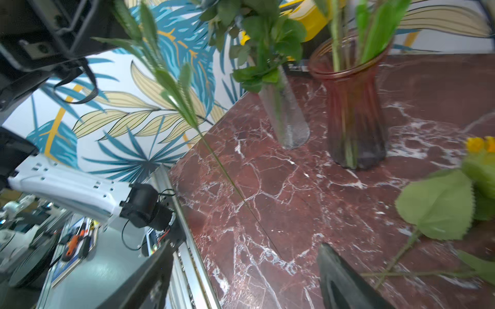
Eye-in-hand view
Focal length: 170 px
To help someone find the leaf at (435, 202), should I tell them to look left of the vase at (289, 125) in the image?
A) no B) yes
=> A) no
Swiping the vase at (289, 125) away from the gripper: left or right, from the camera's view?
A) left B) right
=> B) right
